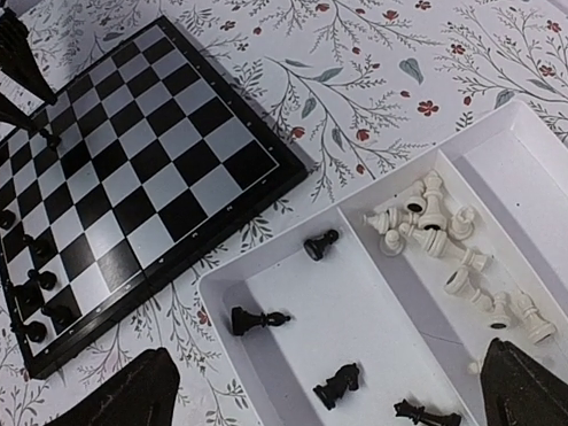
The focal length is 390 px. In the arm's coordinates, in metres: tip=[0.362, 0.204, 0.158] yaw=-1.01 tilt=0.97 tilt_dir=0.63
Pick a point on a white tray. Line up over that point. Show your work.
White tray: pixel (372, 309)
Where the gripper would land: (351, 374)
Offset right in the picture ≈ 0.014 m
Offset up in the picture ≈ 0.042 m
Picture right, in the arm's axes = (cos(yaw), sin(yaw)) = (cos(-1.01), sin(-1.01)) = (0.532, -0.847)
Picture up, in the arm's axes = (-sin(yaw), cos(yaw)) = (0.847, 0.532)
Move = offset right · picture right + offset up · picture up = 0.014 · (0.532, -0.847) + 0.042 · (0.847, 0.532) = (0.043, 0.010) m
Target = tip + move = (0.362, 0.204) + (0.043, 0.010) = (0.405, 0.214) m
Length of the move = √(0.043² + 0.010²) = 0.044 m
Already lined up (within 0.02 m)? 0.044 ≥ 0.02, so no
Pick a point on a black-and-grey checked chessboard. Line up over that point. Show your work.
Black-and-grey checked chessboard: pixel (165, 162)
Where the gripper would land: (351, 374)
Offset right in the picture ≈ -0.141 m
Offset up in the picture ≈ 0.157 m
Picture right, in the arm's axes = (cos(yaw), sin(yaw)) = (cos(-1.01), sin(-1.01)) = (0.532, -0.847)
Picture up, in the arm's axes = (-sin(yaw), cos(yaw)) = (0.847, 0.532)
Move = offset right · picture right + offset up · picture up = -0.141 · (0.532, -0.847) + 0.157 · (0.847, 0.532) = (0.058, 0.203) m
Target = tip + move = (0.362, 0.204) + (0.058, 0.203) = (0.420, 0.407) m
Length of the move = √(0.058² + 0.203²) = 0.211 m
Already lined up (within 0.02 m)? 0.211 ≥ 0.02, so no
